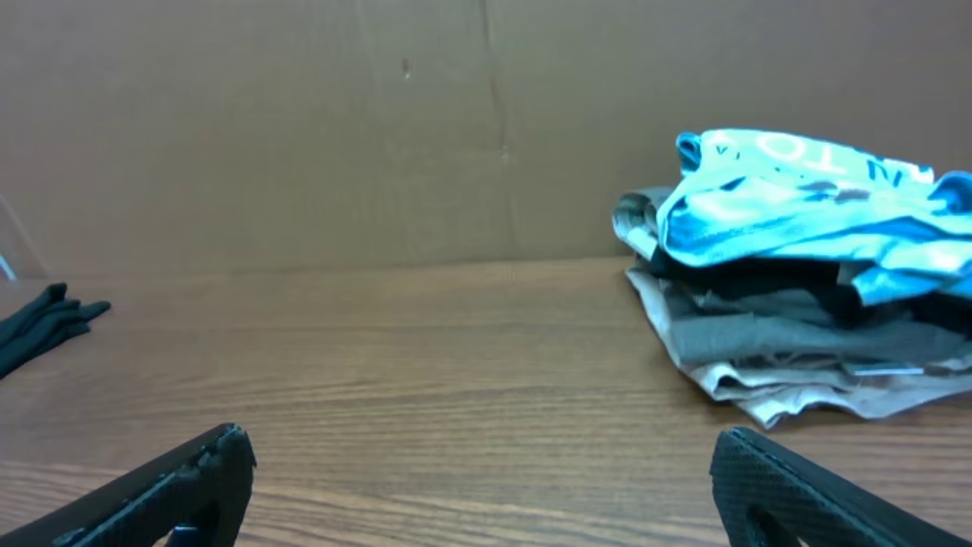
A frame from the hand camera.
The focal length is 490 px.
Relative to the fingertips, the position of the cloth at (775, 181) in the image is higher.
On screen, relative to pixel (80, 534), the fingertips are higher.
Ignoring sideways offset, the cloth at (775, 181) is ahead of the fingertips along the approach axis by 276 millimetres.
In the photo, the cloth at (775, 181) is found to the right of the gripper.
